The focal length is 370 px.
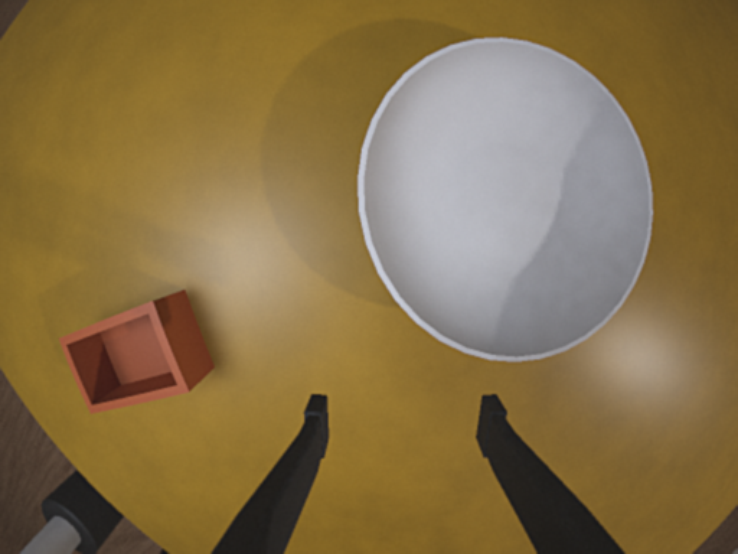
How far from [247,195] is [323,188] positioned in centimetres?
5.2

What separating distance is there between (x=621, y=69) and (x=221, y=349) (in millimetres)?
386

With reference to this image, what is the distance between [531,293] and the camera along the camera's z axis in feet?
0.749

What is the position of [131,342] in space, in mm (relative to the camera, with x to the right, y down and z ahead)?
(-183, 51, 238)

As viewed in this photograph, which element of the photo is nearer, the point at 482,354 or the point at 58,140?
the point at 482,354

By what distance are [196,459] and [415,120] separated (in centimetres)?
30.4

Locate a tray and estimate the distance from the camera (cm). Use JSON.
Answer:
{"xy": [139, 355], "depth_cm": 24.0}

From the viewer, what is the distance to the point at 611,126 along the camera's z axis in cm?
19.1

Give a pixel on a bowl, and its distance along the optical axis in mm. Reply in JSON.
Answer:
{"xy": [505, 199], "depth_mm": 227}

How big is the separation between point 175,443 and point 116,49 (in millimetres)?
333

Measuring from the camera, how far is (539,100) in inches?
8.11

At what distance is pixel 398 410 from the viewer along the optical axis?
250 mm

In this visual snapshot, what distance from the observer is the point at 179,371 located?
198 mm

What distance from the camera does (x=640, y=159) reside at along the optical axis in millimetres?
184

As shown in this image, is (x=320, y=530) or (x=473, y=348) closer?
(x=473, y=348)

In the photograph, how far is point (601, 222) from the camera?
0.217 meters

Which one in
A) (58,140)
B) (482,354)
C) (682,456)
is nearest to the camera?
(482,354)

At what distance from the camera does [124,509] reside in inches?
10.45

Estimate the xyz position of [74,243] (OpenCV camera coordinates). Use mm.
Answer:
(-241, -28, 231)
